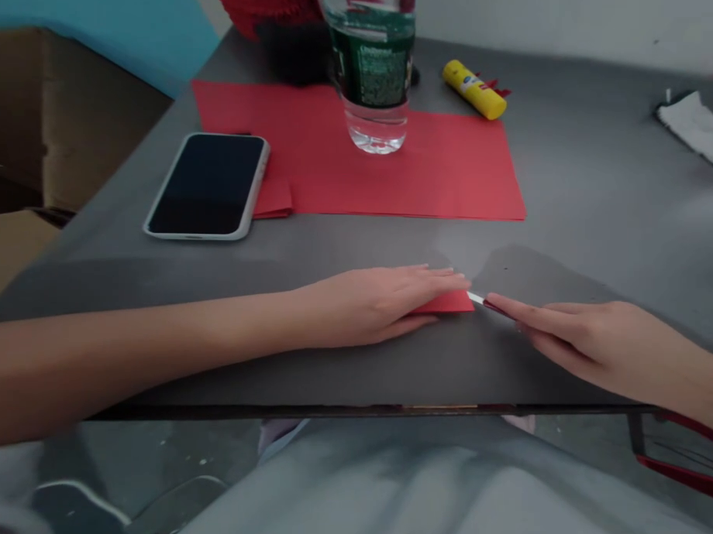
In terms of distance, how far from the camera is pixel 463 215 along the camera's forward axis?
0.240 meters

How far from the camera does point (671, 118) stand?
0.262 m

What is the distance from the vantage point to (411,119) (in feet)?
1.010

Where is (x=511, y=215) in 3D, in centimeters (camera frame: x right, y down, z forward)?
(16.9, -7.6, 23.4)

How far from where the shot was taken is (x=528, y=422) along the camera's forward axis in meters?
0.350

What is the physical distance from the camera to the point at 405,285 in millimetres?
165

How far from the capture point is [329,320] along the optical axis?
0.156 meters

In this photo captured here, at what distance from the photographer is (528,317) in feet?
0.478

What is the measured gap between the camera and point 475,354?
0.595ft

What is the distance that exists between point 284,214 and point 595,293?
32.3 centimetres

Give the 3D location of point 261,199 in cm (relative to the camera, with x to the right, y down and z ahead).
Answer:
(-8.4, -8.4, 26.7)

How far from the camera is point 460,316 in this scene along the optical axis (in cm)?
19.2

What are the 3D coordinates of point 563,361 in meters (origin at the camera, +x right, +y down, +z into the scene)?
(0.132, 0.081, 0.125)
